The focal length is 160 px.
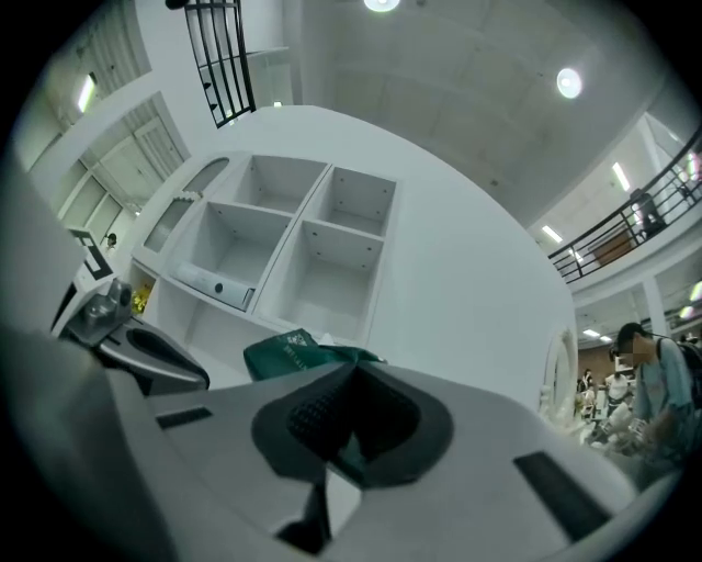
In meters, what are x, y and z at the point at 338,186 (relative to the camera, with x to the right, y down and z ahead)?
(-0.070, -0.409, 0.668)

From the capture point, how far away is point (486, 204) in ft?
3.35

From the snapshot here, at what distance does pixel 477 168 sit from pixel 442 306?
3793 mm

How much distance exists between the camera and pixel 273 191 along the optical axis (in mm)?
785

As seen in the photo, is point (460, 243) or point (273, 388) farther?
point (460, 243)

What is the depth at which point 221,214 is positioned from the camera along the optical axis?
1.776 feet

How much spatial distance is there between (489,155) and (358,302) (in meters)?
4.02

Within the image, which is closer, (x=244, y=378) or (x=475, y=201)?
(x=244, y=378)

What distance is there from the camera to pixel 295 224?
466mm

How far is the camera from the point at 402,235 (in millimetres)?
786

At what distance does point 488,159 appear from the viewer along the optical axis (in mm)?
2342

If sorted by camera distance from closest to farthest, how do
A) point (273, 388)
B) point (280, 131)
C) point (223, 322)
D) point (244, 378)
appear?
point (273, 388), point (244, 378), point (223, 322), point (280, 131)

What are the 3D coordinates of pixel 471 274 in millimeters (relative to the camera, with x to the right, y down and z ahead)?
(603, -23, 753)

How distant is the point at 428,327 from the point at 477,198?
1.12 meters

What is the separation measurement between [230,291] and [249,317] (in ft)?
0.29

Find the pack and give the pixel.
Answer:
(295, 356)

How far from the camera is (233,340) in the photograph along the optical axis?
54.4cm

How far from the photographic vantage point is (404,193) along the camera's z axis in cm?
90.4
